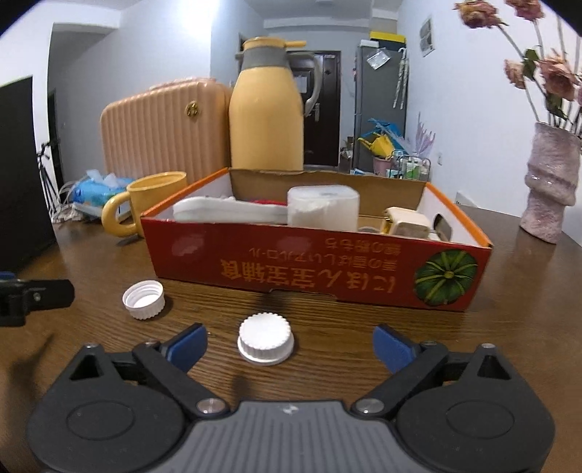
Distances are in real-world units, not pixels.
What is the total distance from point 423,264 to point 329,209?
0.093m

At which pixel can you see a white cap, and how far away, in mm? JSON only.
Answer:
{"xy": [266, 338], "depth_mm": 180}

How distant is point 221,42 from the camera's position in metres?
2.150

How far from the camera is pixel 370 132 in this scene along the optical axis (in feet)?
8.086

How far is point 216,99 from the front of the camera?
407 millimetres

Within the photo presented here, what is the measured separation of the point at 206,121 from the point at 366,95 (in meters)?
2.678

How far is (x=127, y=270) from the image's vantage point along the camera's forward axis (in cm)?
28.2

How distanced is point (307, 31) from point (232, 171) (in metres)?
4.670

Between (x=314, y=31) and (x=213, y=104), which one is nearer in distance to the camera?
(x=213, y=104)

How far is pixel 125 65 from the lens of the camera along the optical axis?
2.080 metres

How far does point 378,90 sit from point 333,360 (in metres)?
3.013

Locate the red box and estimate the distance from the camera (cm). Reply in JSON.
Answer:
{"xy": [327, 269], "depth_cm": 22.1}

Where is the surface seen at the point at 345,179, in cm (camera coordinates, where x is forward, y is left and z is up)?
(39.7, -8.3, 12.7)

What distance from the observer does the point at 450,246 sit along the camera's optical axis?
0.615 ft

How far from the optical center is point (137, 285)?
0.753 ft

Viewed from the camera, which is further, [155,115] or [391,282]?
[155,115]

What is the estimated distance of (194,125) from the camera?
16.68 inches

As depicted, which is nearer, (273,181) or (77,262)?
(77,262)

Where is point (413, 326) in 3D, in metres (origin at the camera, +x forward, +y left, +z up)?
(0.208, -0.102, -0.054)
